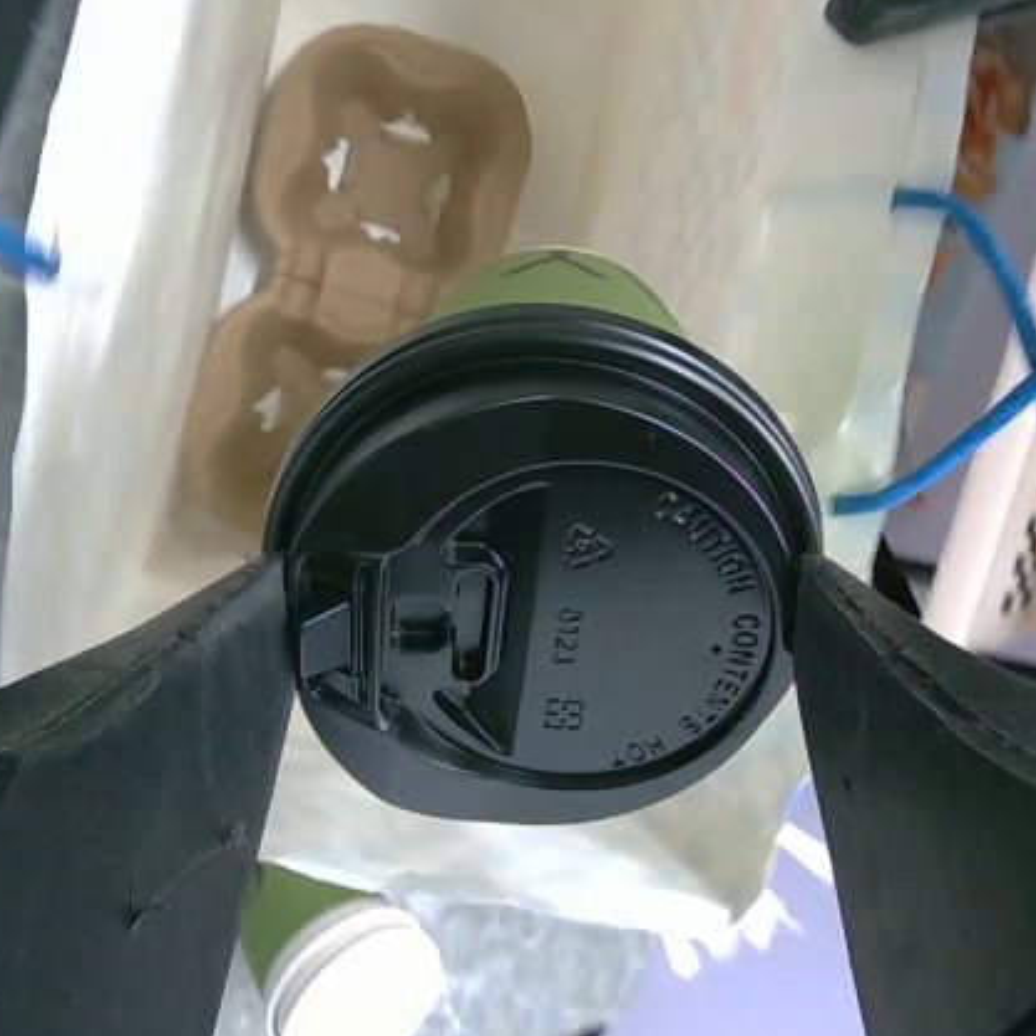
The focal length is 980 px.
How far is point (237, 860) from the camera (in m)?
0.119
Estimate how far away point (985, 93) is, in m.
0.648
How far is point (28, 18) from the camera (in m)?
0.376
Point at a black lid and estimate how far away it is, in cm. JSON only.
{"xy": [545, 520], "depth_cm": 13.5}
